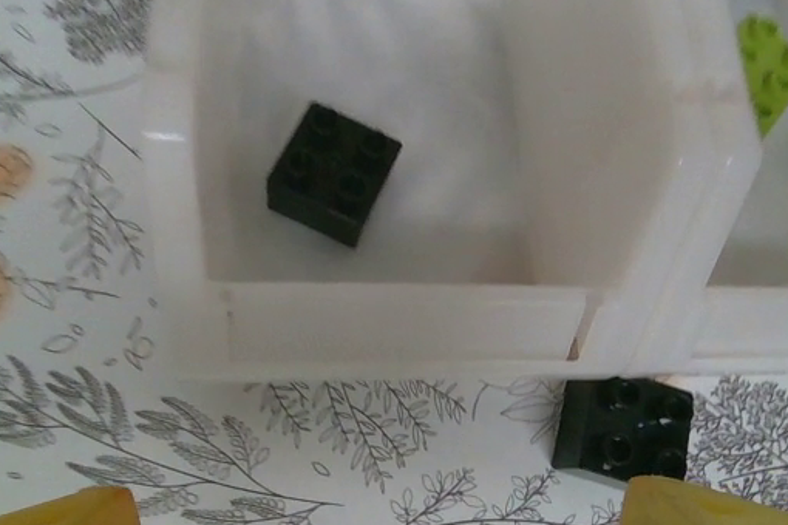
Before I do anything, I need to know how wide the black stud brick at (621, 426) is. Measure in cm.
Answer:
approx. 3.6 centimeters
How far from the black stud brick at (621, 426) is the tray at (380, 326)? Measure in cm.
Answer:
approx. 7.9 centimeters
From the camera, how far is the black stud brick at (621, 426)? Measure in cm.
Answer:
approx. 17.2 centimeters
